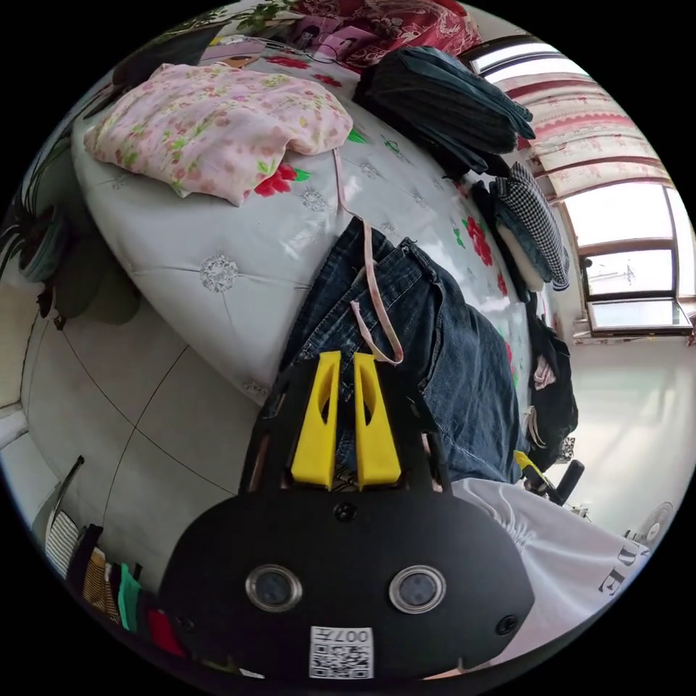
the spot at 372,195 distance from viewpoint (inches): 11.3
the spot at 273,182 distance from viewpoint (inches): 8.0
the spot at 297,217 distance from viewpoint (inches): 8.6
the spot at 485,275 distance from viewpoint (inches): 19.8
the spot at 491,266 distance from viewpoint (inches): 21.4
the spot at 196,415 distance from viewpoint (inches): 32.9
